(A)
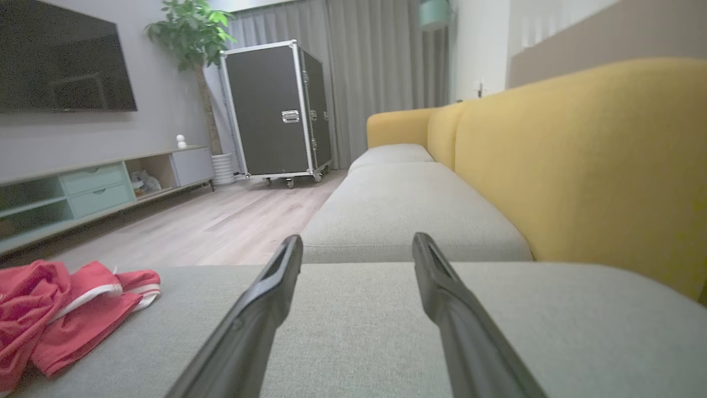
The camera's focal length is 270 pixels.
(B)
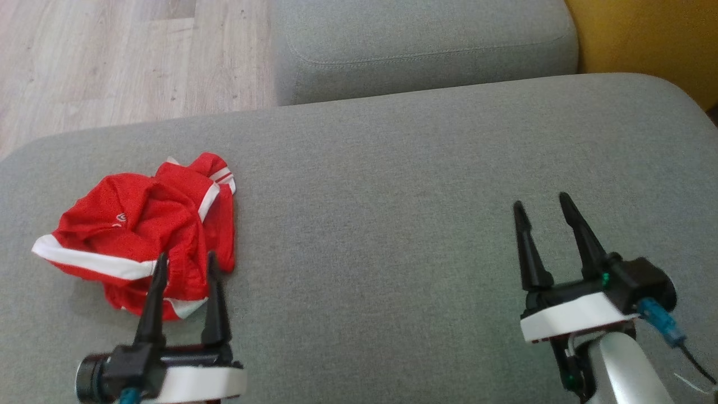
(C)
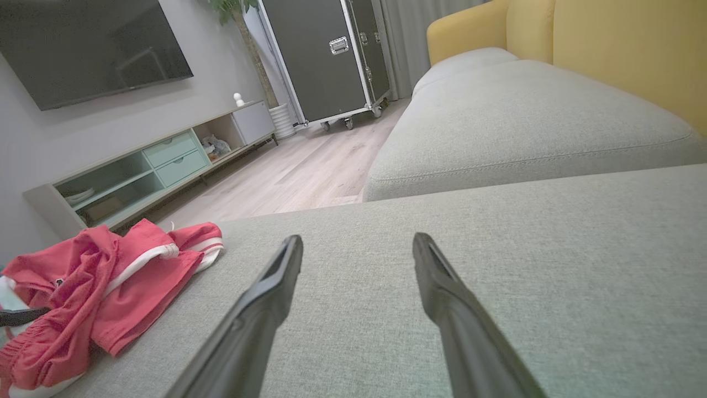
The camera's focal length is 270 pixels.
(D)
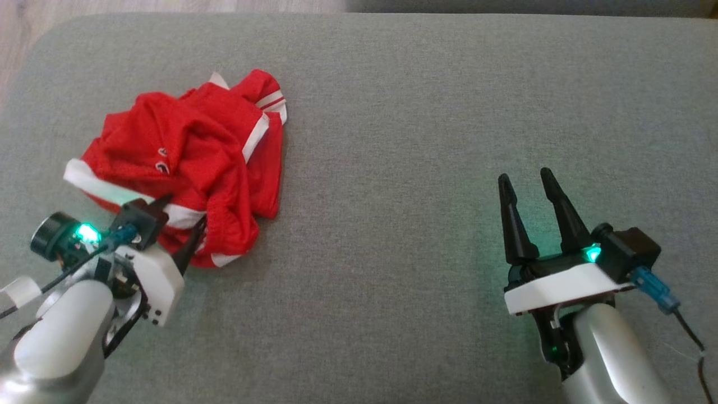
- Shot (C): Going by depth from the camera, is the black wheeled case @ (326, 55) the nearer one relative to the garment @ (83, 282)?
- Nope
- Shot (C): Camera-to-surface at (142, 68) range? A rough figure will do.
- 2.0 m
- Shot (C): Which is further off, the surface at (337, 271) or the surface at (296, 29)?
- The surface at (296, 29)
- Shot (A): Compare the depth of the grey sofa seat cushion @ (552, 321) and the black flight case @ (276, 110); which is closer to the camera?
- The grey sofa seat cushion
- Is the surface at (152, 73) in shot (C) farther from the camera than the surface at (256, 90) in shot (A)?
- Nope
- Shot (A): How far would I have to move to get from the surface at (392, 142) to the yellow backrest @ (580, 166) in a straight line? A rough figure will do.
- 2.3 m
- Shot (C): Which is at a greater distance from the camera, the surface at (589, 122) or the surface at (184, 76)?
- The surface at (184, 76)
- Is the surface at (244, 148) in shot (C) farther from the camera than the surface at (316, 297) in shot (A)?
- Yep
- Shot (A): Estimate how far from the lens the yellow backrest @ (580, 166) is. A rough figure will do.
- 0.5 m
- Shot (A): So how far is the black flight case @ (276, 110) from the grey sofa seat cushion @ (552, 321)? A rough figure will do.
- 2.7 m
